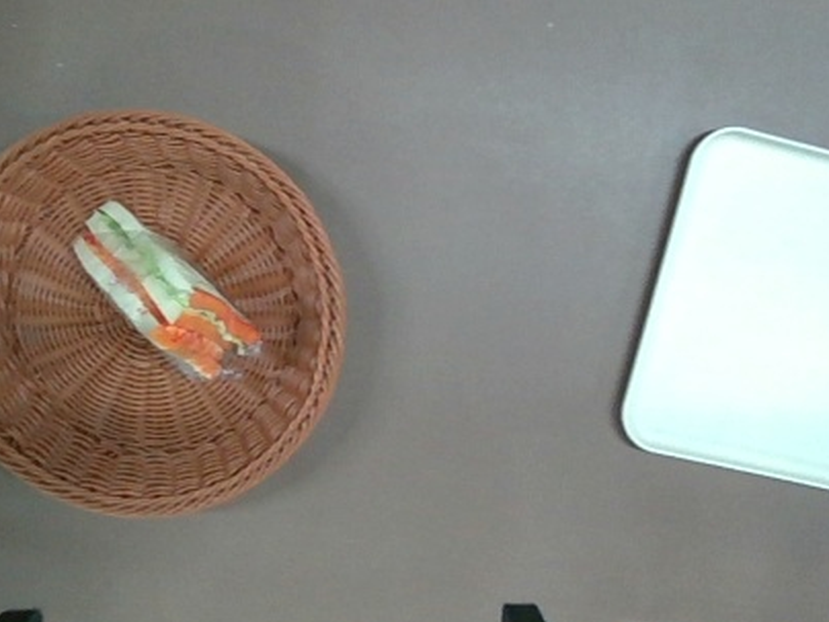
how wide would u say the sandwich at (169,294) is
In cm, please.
5.7 cm.
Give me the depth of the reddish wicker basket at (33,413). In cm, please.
58.3 cm.
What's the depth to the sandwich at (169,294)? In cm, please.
54.0 cm.
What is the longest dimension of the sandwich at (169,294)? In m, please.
0.146 m.
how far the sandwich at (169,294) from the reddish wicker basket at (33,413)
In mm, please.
148 mm.
